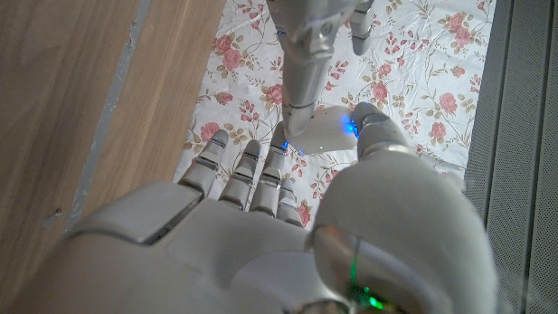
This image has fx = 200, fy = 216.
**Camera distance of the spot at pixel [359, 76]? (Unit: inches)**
24.4 inches

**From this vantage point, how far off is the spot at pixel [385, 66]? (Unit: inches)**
24.7 inches

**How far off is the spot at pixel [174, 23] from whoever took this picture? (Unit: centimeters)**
38.6 centimeters

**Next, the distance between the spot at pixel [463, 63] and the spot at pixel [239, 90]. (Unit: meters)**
0.716 meters

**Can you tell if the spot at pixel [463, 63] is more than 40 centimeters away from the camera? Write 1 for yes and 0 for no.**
1

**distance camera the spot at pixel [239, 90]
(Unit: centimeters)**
57.8 centimeters

